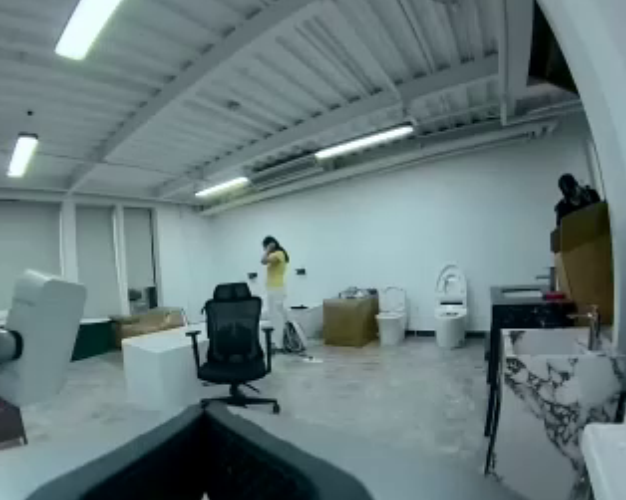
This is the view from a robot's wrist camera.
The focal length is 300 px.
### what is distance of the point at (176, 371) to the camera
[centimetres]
216.3

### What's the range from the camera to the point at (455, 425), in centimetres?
197.8

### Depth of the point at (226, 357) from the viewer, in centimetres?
241.4

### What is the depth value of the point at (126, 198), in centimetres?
449.6

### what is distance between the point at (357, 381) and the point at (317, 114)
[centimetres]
290.2

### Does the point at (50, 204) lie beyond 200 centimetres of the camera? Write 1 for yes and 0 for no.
1

